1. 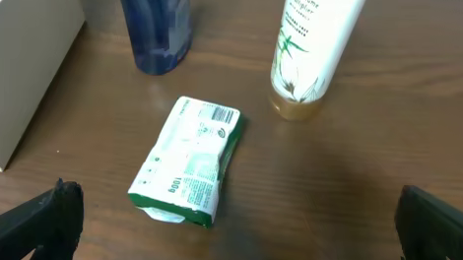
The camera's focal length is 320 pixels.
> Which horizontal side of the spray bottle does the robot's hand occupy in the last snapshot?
right
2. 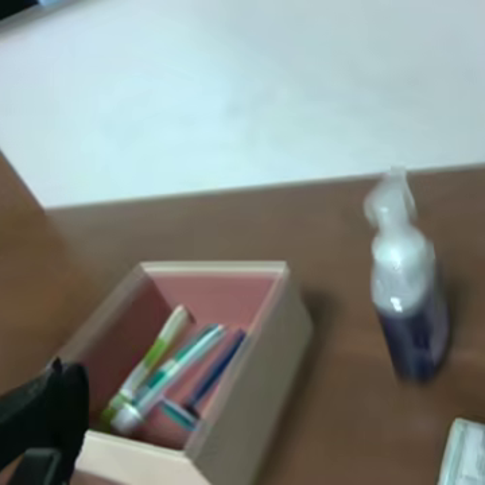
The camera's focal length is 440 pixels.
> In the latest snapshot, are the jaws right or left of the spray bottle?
left
